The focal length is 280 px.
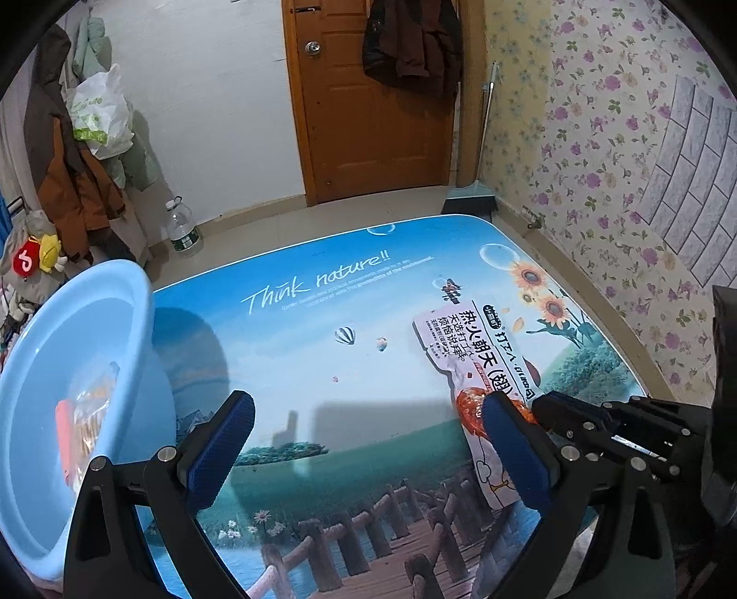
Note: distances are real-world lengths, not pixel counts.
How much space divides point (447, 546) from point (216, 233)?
5.527ft

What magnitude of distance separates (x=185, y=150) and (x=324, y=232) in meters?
0.871

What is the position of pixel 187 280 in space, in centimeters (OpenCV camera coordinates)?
(-21.5, -3.7, 28.7)

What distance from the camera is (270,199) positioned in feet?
4.658

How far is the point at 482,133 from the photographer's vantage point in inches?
46.64

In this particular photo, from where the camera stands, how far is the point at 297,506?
0.443 ft

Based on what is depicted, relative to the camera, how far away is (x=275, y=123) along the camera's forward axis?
111.9 cm

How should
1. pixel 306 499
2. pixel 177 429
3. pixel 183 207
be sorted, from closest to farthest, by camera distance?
pixel 306 499
pixel 177 429
pixel 183 207

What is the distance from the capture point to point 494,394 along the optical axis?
10.5cm

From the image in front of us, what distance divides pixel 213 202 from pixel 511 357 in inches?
62.57

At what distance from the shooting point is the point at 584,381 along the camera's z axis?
0.176 metres

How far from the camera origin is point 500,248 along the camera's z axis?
29.9cm

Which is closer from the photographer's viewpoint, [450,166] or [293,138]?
[293,138]

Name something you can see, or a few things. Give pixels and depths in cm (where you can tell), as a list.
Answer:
- round pale-blue plastic basin (138, 323): 10.9 cm
- broom (474, 193): 129.1 cm
- dark jacket (410, 42)
- brown wooden door (369, 115): 122.1 cm

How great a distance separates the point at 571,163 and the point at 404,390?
1233 mm

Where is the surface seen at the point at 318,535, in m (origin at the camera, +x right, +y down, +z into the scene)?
(-0.028, 0.127, 0.122)

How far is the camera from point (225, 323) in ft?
0.779

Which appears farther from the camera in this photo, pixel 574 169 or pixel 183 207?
pixel 183 207
